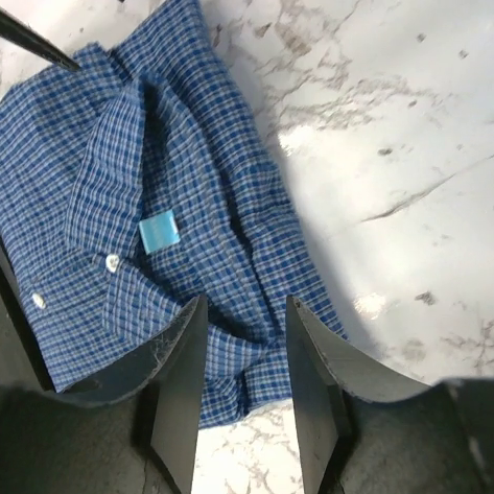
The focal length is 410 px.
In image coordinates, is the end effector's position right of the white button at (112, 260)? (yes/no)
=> Yes
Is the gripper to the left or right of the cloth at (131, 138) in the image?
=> Right
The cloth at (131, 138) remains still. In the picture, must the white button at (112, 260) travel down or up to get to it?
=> Up
